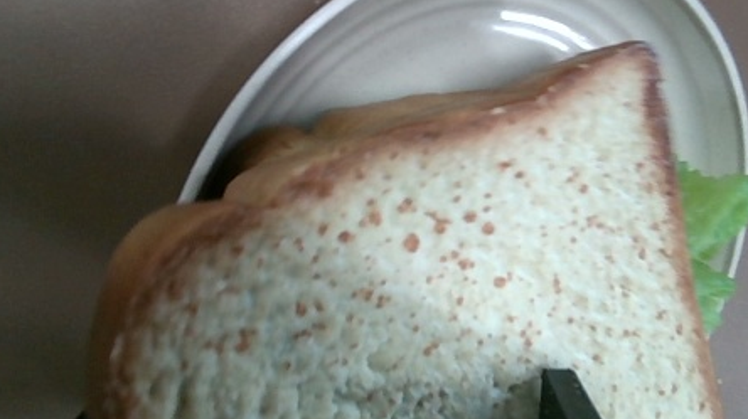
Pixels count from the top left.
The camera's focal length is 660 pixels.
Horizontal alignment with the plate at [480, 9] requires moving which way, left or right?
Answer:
Right
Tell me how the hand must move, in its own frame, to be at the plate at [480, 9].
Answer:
Right: 35 millimeters, then up: 95 millimeters, then forward: 26 millimeters
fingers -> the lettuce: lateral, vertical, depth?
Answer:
Right: 107 millimeters, then up: 39 millimeters, then forward: 31 millimeters
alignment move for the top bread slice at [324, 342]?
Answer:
Left: 2 millimeters, then up: 27 millimeters
